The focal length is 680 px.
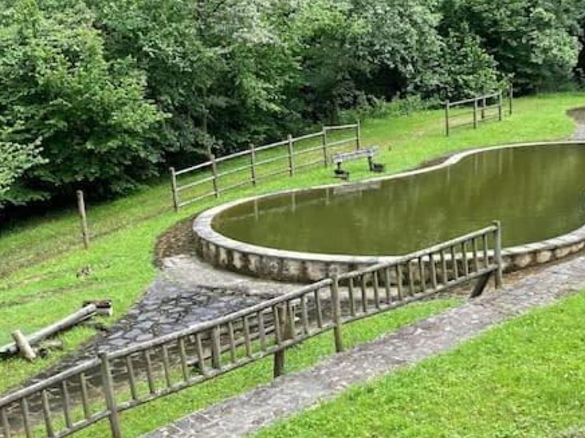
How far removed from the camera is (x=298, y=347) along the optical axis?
23.6 feet

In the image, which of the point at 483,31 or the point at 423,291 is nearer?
the point at 423,291

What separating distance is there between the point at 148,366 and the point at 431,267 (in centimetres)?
322

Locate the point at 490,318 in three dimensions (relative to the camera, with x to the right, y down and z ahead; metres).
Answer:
(1.94, 0.98, 6.69)

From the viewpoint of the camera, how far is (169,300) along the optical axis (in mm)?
9572

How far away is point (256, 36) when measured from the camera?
17454 mm

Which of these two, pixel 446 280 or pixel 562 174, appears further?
pixel 562 174

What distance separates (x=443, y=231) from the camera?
11.1 metres

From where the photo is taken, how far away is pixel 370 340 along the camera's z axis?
21.6 ft

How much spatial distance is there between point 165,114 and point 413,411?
531 inches

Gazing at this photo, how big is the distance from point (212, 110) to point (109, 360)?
53.8ft

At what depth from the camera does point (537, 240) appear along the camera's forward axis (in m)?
10.1

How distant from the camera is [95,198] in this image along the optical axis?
17.5 meters

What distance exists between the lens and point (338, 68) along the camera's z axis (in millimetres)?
23187

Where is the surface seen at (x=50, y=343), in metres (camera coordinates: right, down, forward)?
(-2.91, 1.50, 8.16)

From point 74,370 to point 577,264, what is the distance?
19.4ft

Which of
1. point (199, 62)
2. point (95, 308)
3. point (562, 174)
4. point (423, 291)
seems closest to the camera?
point (423, 291)

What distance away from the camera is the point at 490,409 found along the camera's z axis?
4889mm

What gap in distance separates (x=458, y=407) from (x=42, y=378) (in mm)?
4706

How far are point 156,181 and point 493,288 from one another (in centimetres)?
1267

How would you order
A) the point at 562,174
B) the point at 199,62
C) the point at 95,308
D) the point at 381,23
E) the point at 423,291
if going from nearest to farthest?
the point at 423,291
the point at 95,308
the point at 562,174
the point at 199,62
the point at 381,23

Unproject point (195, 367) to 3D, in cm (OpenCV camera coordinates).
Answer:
(-82, 126, 575)
